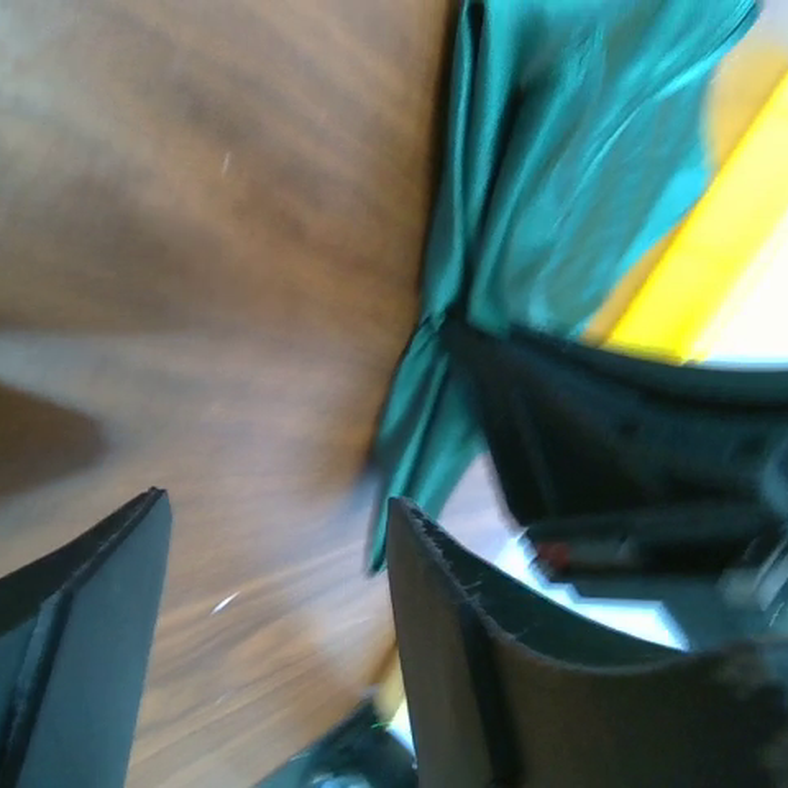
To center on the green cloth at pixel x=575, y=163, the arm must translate right.
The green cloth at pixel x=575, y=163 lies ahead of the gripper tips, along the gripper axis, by 15 centimetres.
